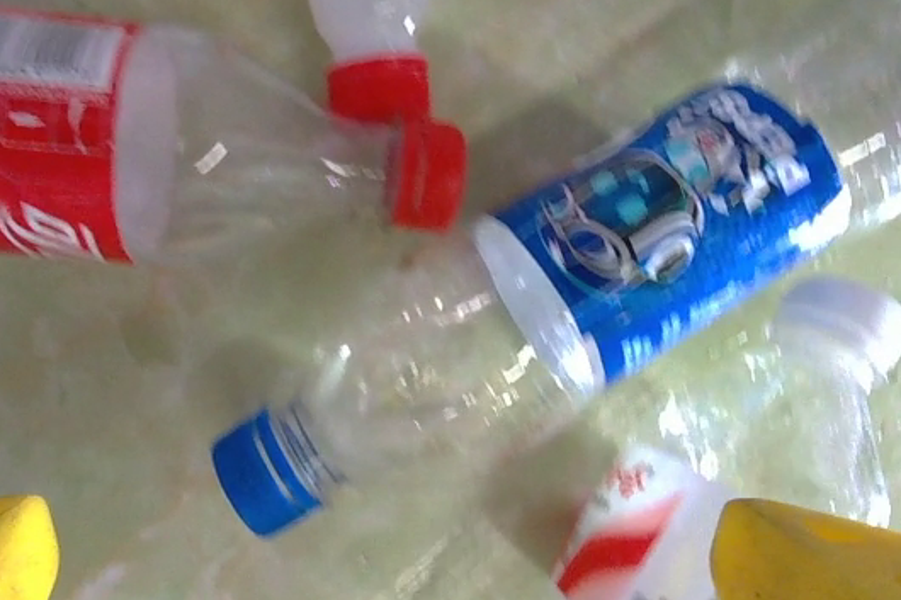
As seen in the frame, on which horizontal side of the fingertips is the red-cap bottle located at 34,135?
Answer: left
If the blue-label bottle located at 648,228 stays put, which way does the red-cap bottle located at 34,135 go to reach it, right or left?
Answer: right
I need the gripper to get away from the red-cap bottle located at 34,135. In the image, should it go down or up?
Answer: down
